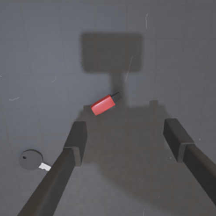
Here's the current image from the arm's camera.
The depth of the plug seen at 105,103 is 196 mm.
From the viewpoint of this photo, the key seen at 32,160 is 210 mm away.
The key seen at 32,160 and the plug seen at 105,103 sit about 117 mm from each other.
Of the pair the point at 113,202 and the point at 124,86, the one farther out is the point at 113,202.
